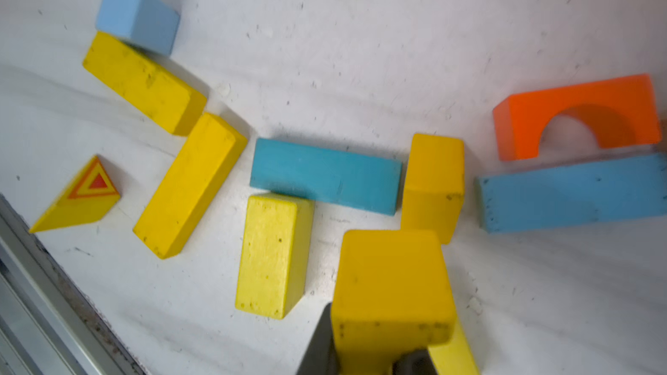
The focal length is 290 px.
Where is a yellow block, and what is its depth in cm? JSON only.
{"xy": [145, 85], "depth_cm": 19.1}
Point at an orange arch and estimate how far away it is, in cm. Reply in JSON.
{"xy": [614, 104], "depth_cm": 13.0}
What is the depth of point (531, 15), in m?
0.16
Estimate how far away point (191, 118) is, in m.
0.19
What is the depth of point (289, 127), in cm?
18.7
